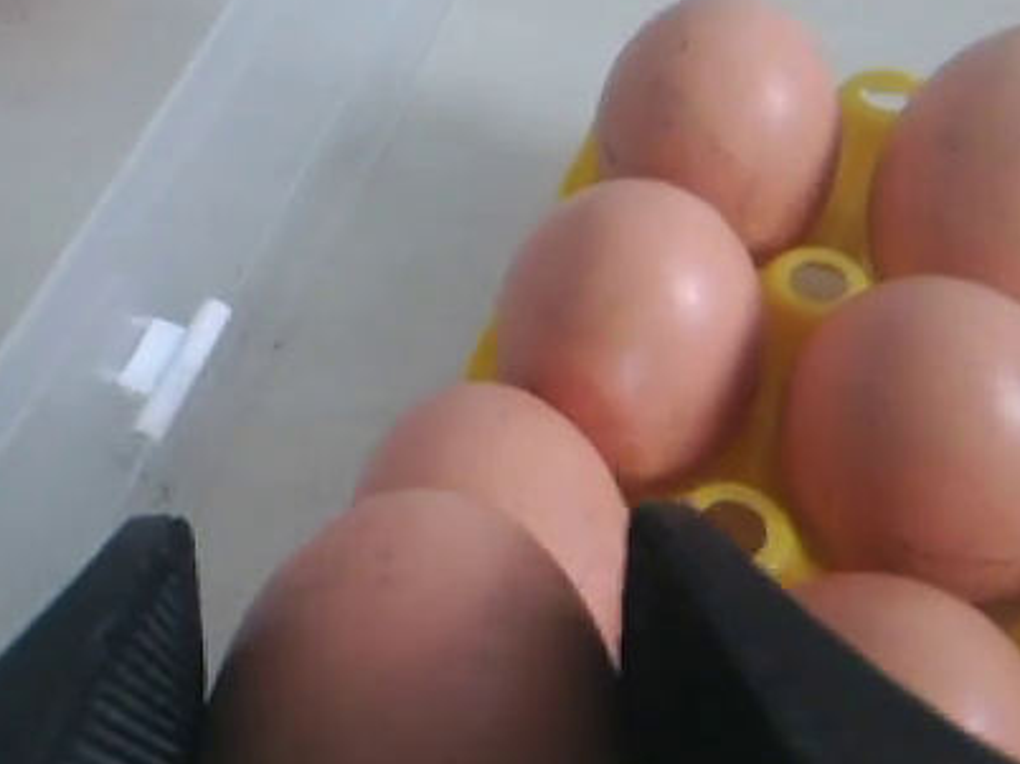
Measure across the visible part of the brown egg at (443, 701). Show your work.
Real span ≈ 3.3 cm
Edge pixels: (209, 701), (615, 701)
Apparent span = 615 − 209 = 406 px
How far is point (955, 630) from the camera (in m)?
0.150
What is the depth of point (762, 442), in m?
0.193
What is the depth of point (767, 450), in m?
0.193
